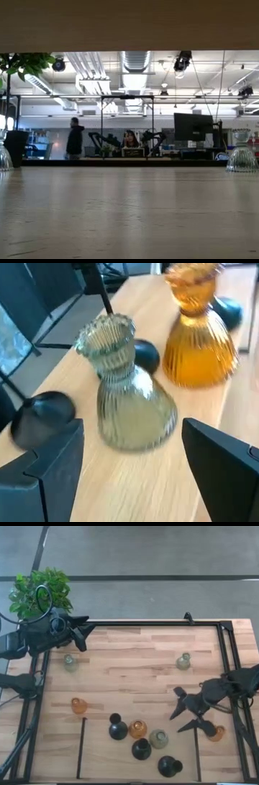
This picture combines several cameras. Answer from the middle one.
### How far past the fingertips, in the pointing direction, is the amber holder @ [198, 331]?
Roughly 3.7 in.

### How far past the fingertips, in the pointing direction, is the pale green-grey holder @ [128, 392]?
Roughly 2.3 in.

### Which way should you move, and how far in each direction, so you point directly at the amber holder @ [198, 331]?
Right: 2.2 in / up: 1.4 in.

